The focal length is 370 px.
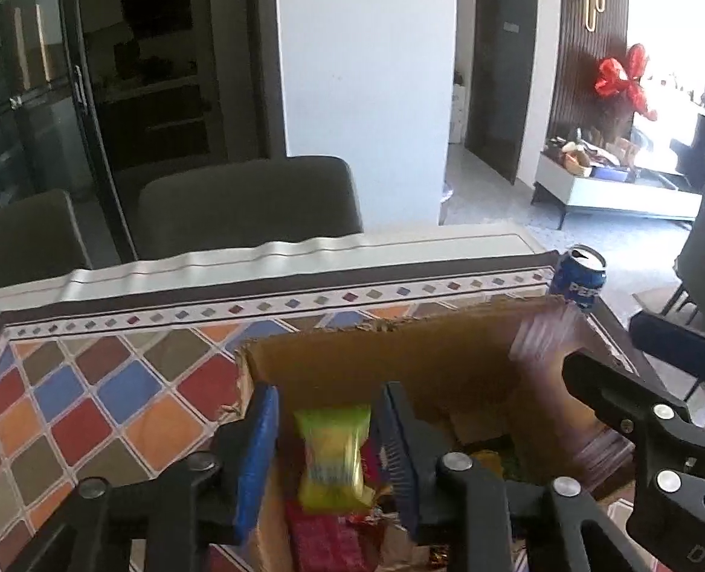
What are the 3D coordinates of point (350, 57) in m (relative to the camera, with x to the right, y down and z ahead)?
(0.003, -0.748, 1.049)

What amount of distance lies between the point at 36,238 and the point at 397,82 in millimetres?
1157

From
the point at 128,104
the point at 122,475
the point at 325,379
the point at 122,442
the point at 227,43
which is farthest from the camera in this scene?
the point at 128,104

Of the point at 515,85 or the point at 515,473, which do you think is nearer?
the point at 515,473

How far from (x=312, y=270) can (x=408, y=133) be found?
950 mm

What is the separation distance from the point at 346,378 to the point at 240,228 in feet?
1.342

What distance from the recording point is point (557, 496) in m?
0.064

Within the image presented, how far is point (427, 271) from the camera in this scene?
52.3cm

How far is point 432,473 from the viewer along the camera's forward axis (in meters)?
0.078

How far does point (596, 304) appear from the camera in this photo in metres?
0.465

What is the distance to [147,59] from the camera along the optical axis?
2.404 meters

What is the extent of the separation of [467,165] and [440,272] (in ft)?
8.967

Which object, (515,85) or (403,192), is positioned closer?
(403,192)

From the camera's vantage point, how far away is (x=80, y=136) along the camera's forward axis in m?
1.063

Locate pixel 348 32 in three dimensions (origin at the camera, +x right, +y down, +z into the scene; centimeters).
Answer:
(0.0, -81.6, 99.2)

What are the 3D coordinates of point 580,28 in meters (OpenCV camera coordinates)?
(1.484, -1.646, 1.598)

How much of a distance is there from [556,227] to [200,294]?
2306 mm

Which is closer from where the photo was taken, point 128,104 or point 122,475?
point 122,475

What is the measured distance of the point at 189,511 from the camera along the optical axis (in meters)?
0.059

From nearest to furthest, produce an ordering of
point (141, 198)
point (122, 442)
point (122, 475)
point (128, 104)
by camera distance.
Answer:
point (122, 475)
point (122, 442)
point (141, 198)
point (128, 104)

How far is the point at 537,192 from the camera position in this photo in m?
2.314

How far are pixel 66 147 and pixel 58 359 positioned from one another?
123.5cm

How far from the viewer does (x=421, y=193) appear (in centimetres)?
142.7
